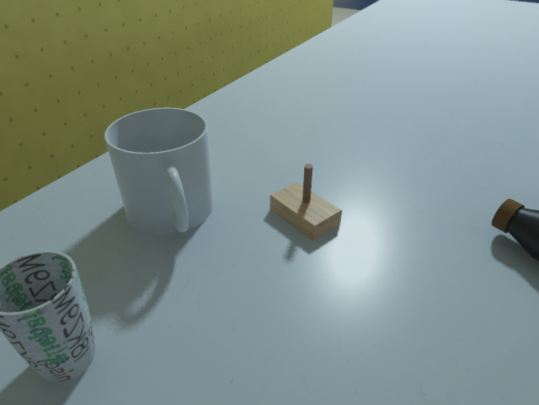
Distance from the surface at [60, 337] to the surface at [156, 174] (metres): 0.155
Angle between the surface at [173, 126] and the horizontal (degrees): 89
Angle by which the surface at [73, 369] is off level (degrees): 81
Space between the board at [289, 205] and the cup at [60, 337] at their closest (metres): 0.199
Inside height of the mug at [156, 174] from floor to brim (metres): 0.087
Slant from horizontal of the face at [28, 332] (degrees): 88
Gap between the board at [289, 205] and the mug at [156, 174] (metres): 0.059
